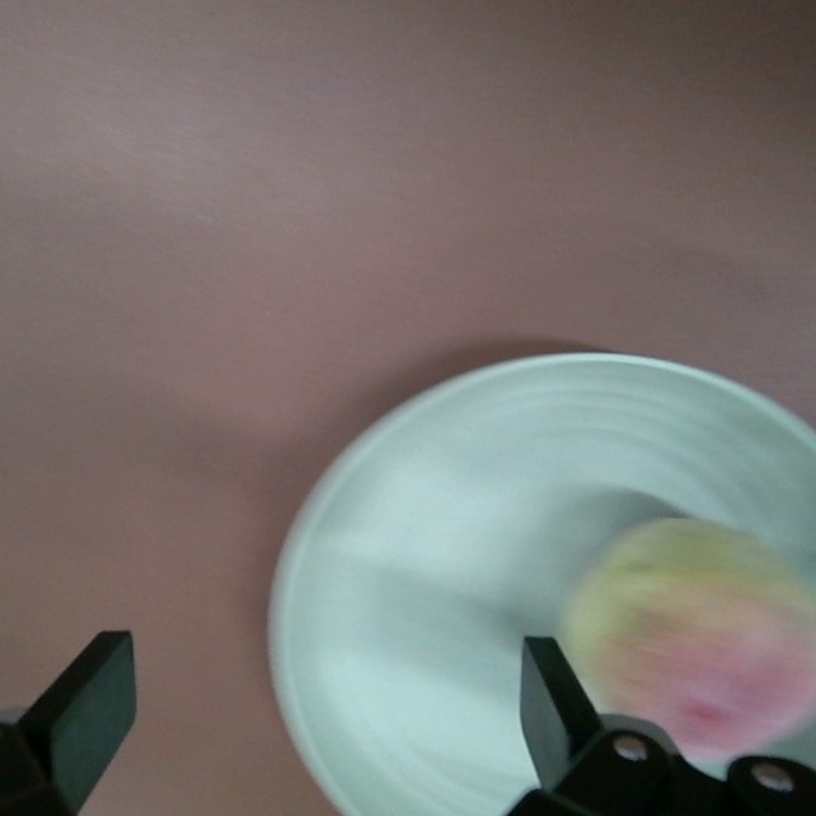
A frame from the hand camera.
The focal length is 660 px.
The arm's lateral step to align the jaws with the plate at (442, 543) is 3.8 centimetres right.
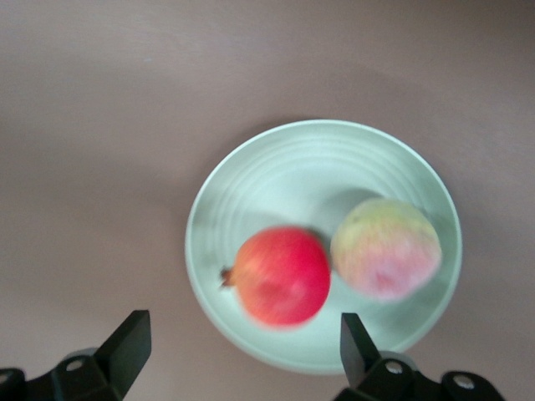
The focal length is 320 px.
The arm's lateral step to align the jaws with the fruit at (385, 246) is 9.0 centimetres right.
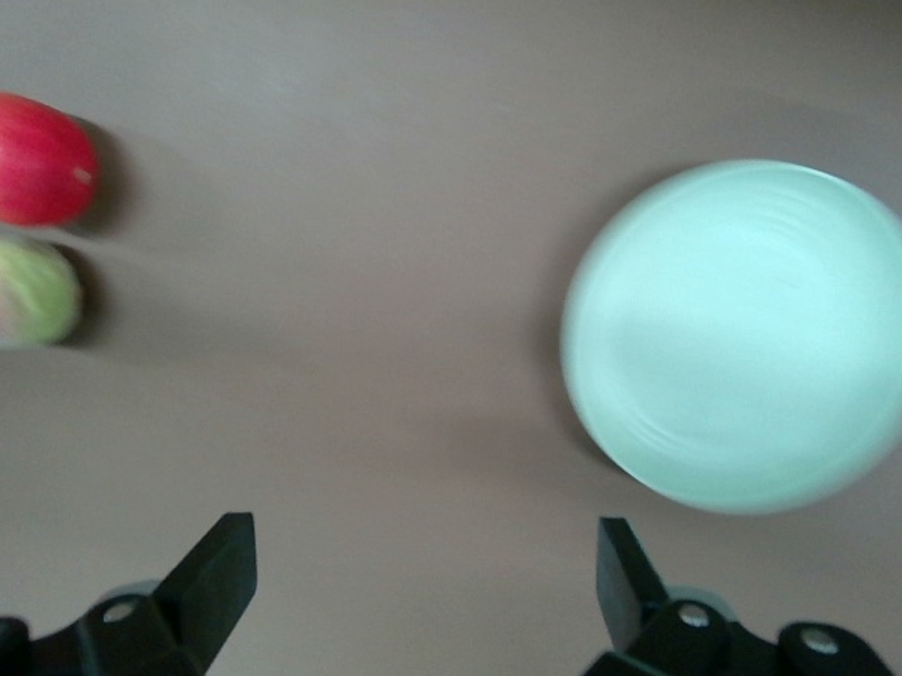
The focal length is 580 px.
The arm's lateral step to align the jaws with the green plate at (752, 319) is 20.0 centimetres right.
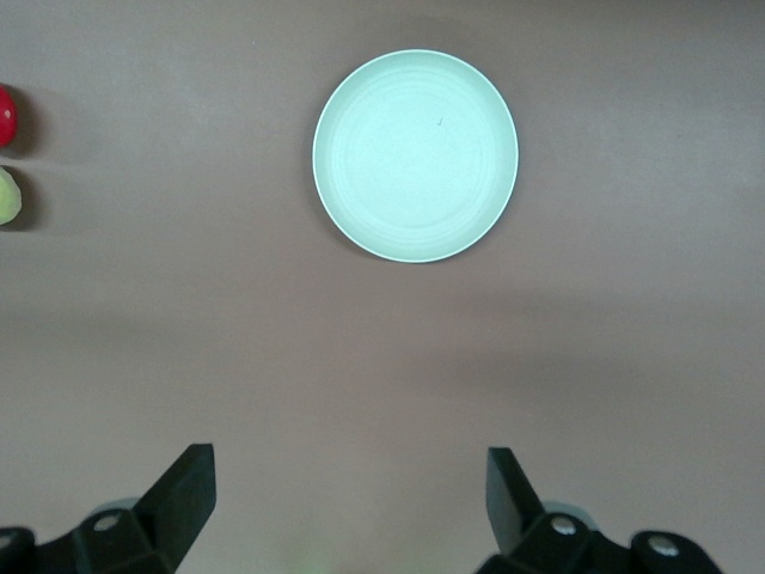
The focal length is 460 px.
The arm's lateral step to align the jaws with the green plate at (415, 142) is 4.8 centimetres right.
